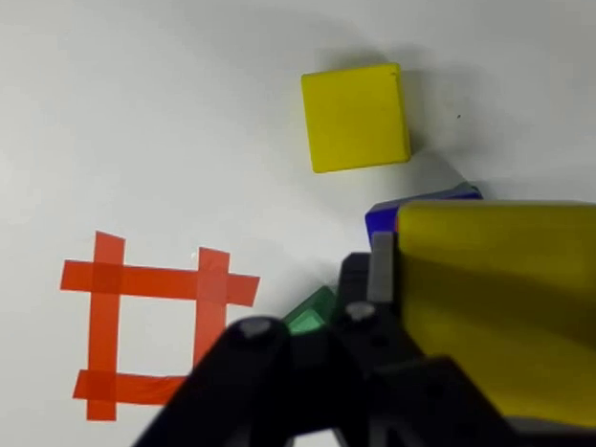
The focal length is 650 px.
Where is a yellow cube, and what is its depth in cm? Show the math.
Pixel: (354, 96)
Opposite edges: (349, 70), (362, 167)
Span in the image = sqrt((362 - 349)**2 + (167 - 70)**2) = 98 px
True span ~ 4.8 cm
Distance = focal length * true span / span in the image = 650 * 4.8 / 98 = 31.8 cm
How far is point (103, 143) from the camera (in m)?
0.383
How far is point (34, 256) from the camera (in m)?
0.391
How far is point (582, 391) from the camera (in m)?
0.150
